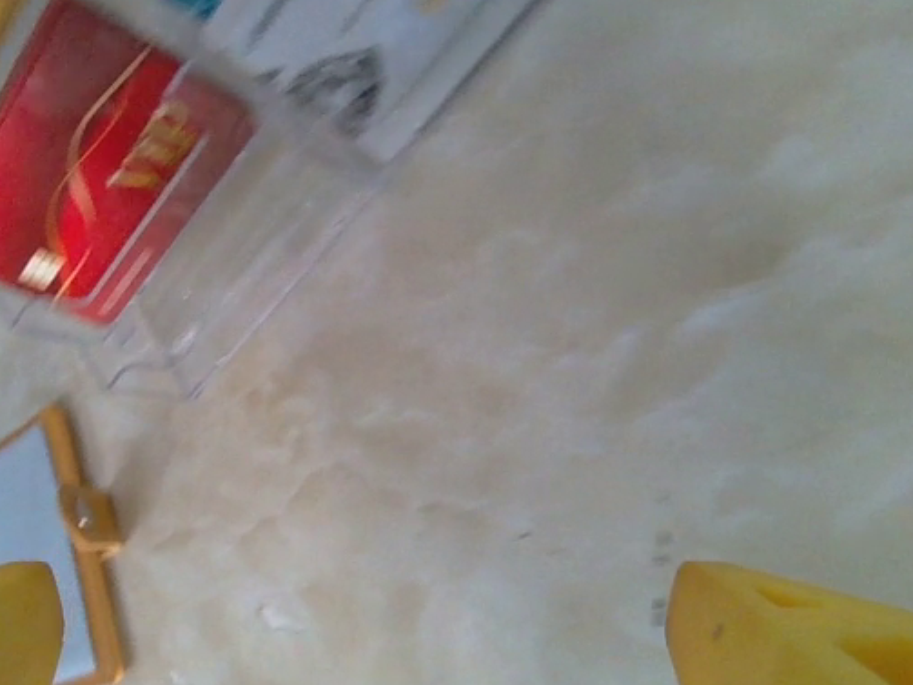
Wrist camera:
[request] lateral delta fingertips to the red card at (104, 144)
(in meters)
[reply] Left by 0.07 meters.
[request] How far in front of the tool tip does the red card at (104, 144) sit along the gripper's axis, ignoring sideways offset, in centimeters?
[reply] 12 centimeters.
